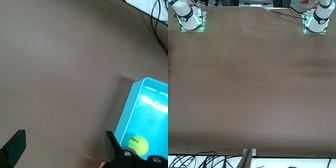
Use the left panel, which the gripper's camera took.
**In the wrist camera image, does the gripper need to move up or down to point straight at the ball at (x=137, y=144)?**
Down.

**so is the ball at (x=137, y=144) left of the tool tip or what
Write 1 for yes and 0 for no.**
0

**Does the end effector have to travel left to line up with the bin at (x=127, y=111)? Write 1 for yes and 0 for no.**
0

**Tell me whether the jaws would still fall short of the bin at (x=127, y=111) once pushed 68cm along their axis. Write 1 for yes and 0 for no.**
0

